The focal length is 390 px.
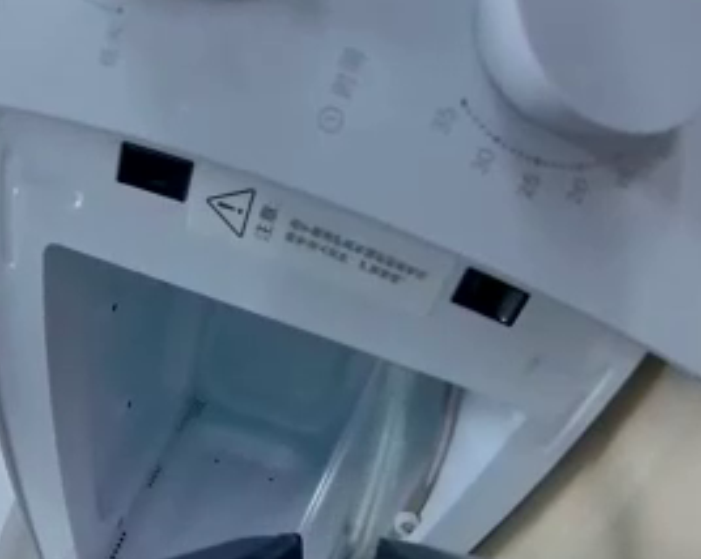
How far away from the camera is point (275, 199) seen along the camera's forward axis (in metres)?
0.120

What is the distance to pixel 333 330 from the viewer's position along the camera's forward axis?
0.125 metres

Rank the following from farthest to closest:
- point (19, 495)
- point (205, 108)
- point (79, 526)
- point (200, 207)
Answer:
point (79, 526), point (19, 495), point (200, 207), point (205, 108)

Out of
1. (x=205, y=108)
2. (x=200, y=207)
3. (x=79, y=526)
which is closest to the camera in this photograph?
(x=205, y=108)

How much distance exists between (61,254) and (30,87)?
65mm

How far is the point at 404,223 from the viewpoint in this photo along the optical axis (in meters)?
0.112

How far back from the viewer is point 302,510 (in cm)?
38.0

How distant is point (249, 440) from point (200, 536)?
0.138m

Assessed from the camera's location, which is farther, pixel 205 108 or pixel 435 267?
pixel 435 267

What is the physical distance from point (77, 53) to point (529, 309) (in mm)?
145

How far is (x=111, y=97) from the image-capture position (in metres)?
0.100

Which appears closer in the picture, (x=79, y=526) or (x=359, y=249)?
(x=359, y=249)

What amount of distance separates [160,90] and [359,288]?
0.076 metres

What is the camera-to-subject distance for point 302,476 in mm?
418

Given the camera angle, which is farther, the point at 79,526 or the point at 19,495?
the point at 79,526

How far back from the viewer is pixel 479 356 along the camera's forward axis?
12.6 cm

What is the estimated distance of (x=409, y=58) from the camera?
8.8cm

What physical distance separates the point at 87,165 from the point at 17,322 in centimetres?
7.3

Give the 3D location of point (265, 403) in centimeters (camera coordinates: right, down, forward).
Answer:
(-10.5, 15.1, 45.9)

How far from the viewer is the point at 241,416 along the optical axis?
45.7 cm

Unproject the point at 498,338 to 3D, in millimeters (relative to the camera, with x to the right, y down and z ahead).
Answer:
(48, 18, 122)

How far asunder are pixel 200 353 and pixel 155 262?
0.348 metres

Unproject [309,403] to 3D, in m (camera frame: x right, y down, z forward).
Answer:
(-0.049, 0.150, 0.458)
